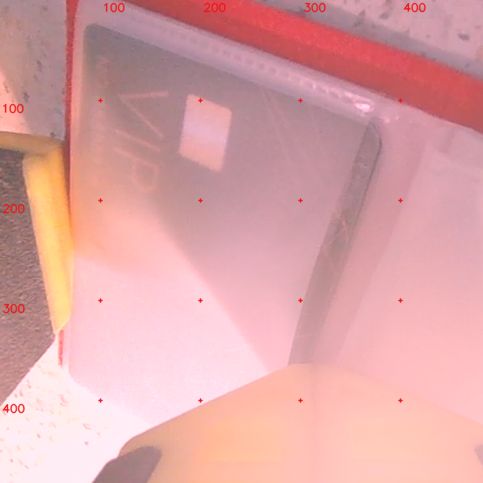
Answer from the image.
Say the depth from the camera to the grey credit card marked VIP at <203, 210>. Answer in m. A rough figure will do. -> About 0.09 meters.
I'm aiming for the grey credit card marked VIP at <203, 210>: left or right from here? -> Left.
